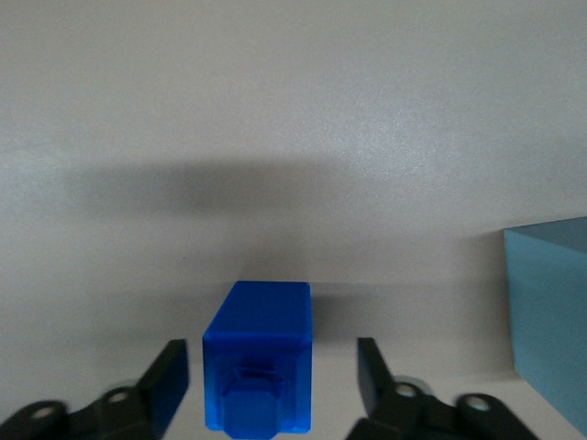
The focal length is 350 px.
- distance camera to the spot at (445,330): 8in
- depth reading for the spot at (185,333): 8in
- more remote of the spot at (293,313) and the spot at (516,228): the spot at (516,228)
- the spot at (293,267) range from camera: 8in
